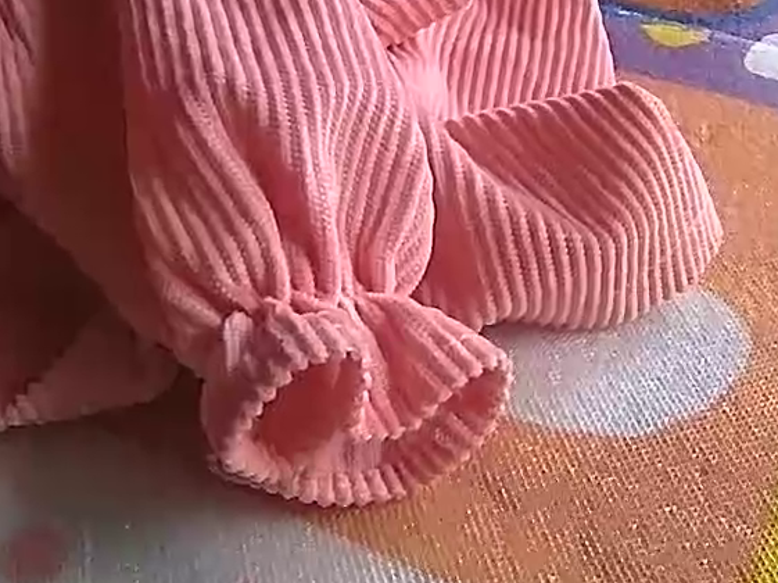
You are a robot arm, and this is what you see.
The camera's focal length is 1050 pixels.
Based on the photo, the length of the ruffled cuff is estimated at 2 inches.
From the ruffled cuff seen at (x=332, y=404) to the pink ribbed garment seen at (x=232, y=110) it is 2 inches.
